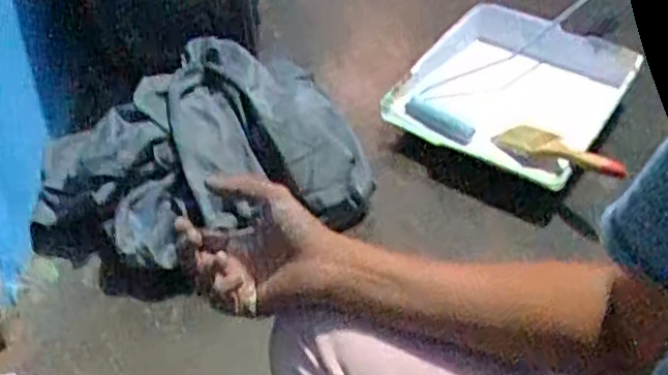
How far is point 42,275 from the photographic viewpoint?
82.8 centimetres

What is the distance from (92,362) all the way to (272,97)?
40.7 centimetres

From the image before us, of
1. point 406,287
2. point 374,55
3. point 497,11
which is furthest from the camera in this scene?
point 374,55

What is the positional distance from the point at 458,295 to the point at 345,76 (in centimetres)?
87.2

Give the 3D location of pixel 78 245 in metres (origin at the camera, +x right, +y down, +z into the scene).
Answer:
(-0.317, 0.072, 0.853)

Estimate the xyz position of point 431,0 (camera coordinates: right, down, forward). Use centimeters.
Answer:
(21.0, -40.3, 149.0)

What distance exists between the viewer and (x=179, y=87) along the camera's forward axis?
3.073ft

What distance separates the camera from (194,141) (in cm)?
86.3

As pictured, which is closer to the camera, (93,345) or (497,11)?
(93,345)

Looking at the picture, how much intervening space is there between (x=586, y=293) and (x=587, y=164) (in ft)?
1.592

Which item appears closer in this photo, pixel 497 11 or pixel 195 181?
pixel 195 181

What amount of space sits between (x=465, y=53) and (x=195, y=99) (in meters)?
0.486

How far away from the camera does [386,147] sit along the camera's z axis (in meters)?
1.015

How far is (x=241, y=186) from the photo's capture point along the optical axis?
1.768 ft

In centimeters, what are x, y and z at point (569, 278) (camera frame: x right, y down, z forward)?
(17.3, 6.7, 51.3)

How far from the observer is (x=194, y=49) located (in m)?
0.987

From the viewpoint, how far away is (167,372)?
0.715m

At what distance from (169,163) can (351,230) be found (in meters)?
0.253

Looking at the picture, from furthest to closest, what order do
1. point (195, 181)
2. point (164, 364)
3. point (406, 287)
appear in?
1. point (195, 181)
2. point (164, 364)
3. point (406, 287)

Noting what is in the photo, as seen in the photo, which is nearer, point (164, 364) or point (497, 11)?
point (164, 364)

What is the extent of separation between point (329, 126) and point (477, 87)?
0.326 m

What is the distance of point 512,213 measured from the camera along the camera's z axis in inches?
37.12

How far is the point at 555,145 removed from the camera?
0.963 meters
